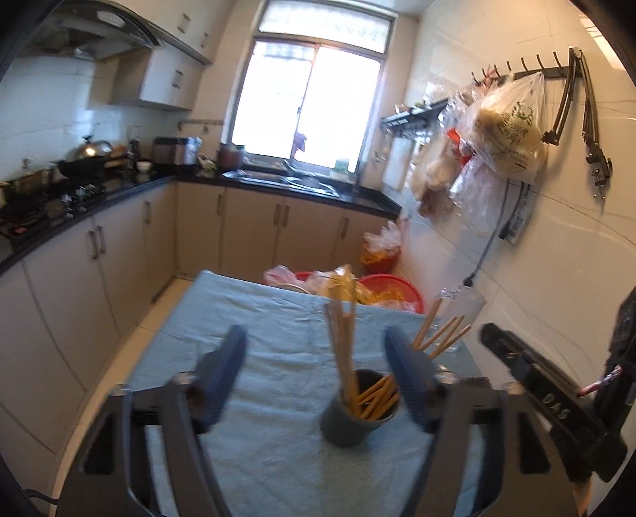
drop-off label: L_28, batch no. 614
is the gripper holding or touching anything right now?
It doesn't look like it's holding anything; the jaws are open with nothing gripped between them.
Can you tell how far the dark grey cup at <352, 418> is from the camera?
233 mm
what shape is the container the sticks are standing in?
It's a round, open-topped cylinder.
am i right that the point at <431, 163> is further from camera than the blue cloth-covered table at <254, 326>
yes
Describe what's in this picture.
A kitchen seen from a gripper camera, with a cup of wooden chopsticks on a blue-covered table, pale cabinets with dark counters, a sink under a bright window, and plastic bags hanging on the right wall.
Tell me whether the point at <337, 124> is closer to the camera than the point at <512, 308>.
no
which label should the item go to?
It should go to L_28.
